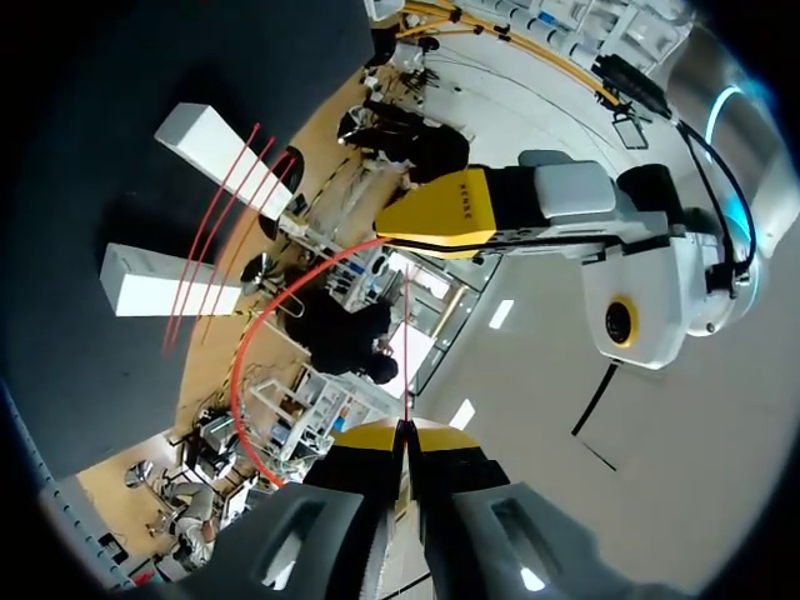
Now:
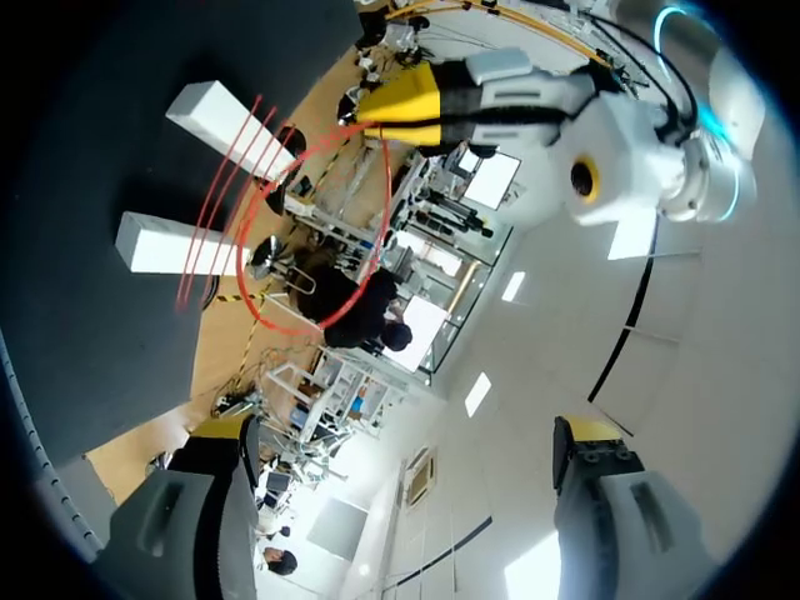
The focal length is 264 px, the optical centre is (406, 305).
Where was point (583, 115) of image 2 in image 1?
[641, 255]
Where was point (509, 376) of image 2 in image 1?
[492, 404]
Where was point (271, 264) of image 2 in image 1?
[261, 281]
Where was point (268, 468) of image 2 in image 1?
[248, 484]
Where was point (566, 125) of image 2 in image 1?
[616, 252]
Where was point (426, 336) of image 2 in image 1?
[413, 364]
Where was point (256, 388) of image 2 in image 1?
[239, 402]
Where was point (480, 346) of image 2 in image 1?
[465, 372]
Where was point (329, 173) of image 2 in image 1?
[325, 191]
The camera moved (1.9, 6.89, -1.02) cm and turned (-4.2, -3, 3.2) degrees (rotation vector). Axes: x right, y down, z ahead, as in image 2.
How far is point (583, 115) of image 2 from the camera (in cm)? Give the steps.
In image 1: (641, 255)
Lens distortion: too large to triangulate
Estimated depth ≈ 9.0 cm
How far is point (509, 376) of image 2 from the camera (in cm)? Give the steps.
In image 1: (492, 404)
Lens distortion: too large to triangulate
Estimated depth ≈ 300.2 cm
